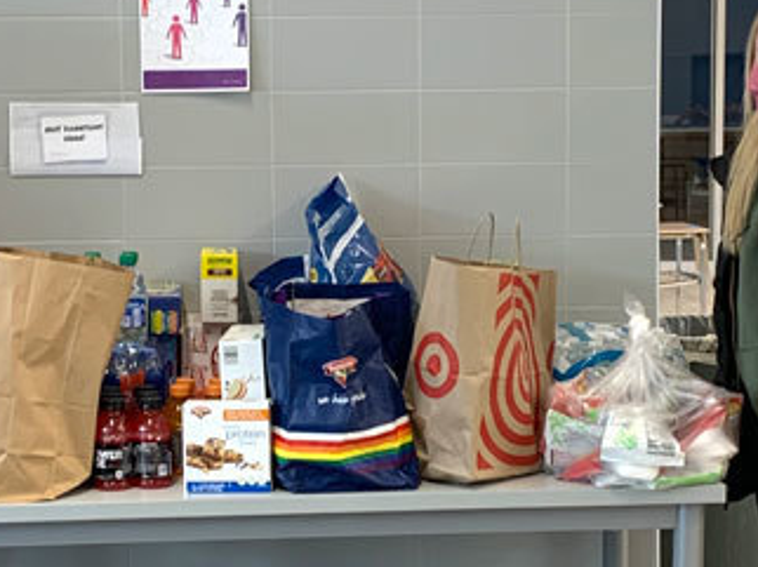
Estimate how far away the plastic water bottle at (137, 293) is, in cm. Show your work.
Edge pixels: (132, 250), (134, 342)
Actual span ~ 16.7 cm
Span in the image = sqrt((134 - 132)**2 + (342 - 250)**2) = 92 px
Focal length ~ 1670 px
Depth = focal length * actual span / span in the image = 1670 * 16.7 / 92 = 303.1 cm
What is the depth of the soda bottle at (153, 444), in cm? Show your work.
Edge pixels: (151, 387), (156, 488)
Actual span ~ 16.4 cm
Span in the image = sqrt((156 - 151)**2 + (488 - 387)**2) = 101 px
Depth = focal length * actual span / span in the image = 1670 * 16.4 / 101 = 271.2 cm
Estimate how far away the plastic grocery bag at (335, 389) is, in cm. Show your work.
Edge pixels: (298, 256), (298, 493)
Actual span ~ 37.4 cm
Span in the image = 493 - 256 = 237 px
Depth = focal length * actual span / span in the image = 1670 * 37.4 / 237 = 263.5 cm
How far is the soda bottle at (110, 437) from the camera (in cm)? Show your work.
Edge pixels: (117, 384), (110, 489)
Actual span ~ 17.0 cm
Span in the image = sqrt((117 - 110)**2 + (489 - 384)**2) = 105 px
Depth = focal length * actual span / span in the image = 1670 * 17.0 / 105 = 270.4 cm
